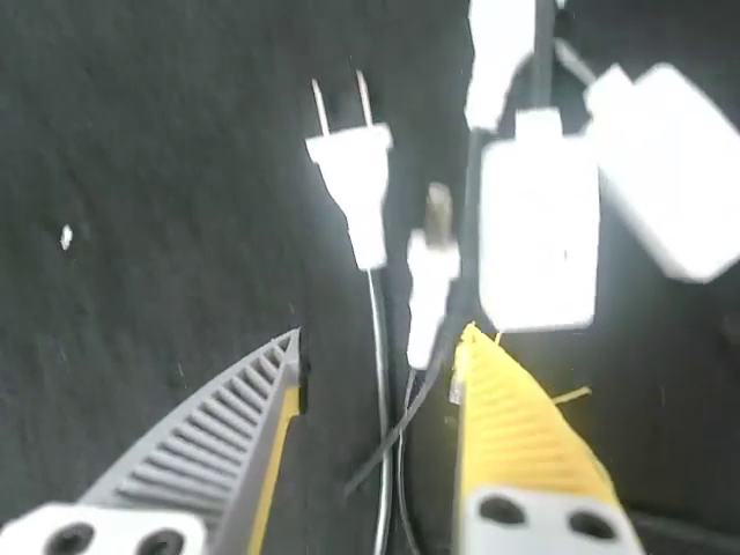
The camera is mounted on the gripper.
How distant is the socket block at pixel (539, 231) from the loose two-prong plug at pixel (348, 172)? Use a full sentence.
The distance of the loose two-prong plug at pixel (348, 172) from the socket block at pixel (539, 231) is about 0.057 metres.
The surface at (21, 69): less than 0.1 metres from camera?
No
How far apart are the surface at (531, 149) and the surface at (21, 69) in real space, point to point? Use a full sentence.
From the surface at (531, 149) to the surface at (21, 69) it is 0.152 metres.
